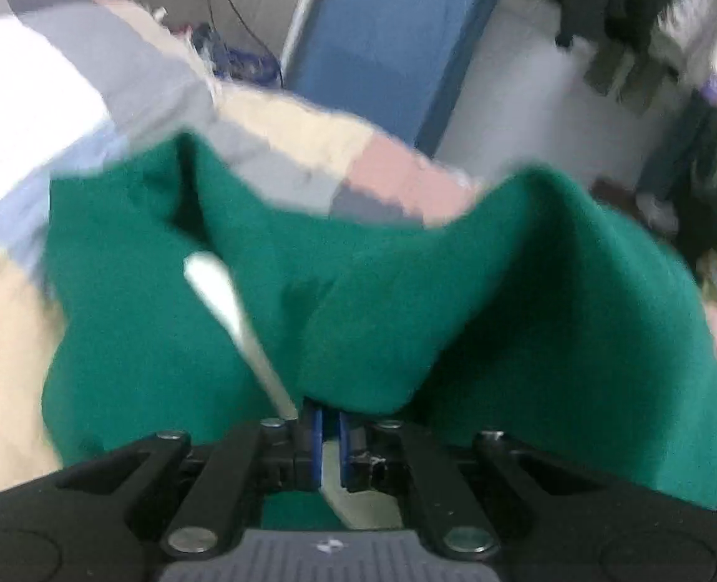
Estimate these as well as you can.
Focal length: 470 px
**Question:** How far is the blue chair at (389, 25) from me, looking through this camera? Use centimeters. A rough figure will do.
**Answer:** ~106 centimeters

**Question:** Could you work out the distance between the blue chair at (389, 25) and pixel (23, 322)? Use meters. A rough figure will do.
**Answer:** ~1.12 meters

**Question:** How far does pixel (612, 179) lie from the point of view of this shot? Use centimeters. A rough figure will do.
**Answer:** ~208 centimeters

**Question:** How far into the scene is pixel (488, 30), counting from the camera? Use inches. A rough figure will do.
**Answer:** ~71 inches

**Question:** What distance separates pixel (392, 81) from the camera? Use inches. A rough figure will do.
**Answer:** ~45 inches

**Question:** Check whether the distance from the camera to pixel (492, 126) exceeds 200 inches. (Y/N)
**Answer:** N

